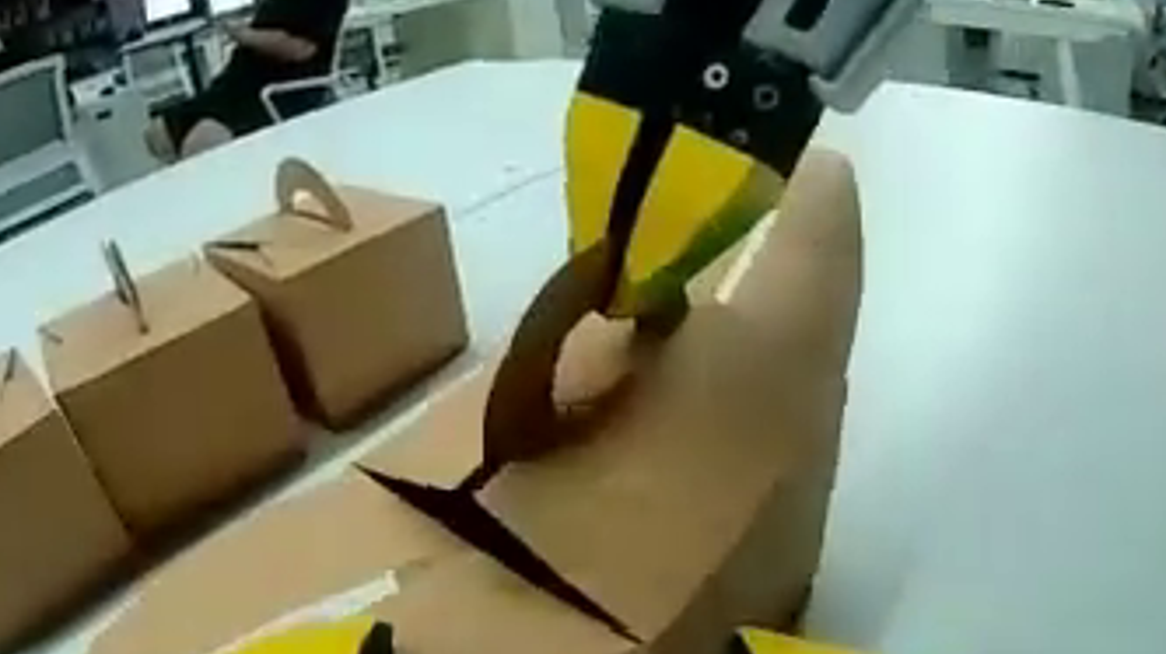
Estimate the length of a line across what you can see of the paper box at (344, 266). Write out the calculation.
True span ≈ 12.7 cm
Edge pixels: (284, 167), (413, 379)
Span in pixels = √((413 - 284)² + (379 - 167)²) = 248 px
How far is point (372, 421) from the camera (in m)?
0.350
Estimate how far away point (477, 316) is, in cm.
43.3
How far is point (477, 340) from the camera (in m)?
0.407
